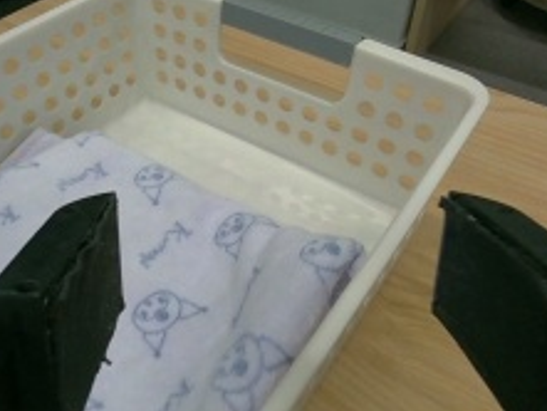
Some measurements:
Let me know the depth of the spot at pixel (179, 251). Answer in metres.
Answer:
Estimated at 0.231 meters.
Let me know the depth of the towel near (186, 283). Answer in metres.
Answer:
Estimated at 0.221 meters.
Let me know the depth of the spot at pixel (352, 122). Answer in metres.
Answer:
Estimated at 0.275 meters.
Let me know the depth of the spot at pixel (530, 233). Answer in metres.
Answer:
Estimated at 0.085 meters.
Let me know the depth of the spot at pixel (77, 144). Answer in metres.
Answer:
Estimated at 0.275 meters.
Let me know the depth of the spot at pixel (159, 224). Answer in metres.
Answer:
Estimated at 0.241 meters.
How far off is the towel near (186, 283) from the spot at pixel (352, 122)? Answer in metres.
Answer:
Best guess: 0.119 meters.
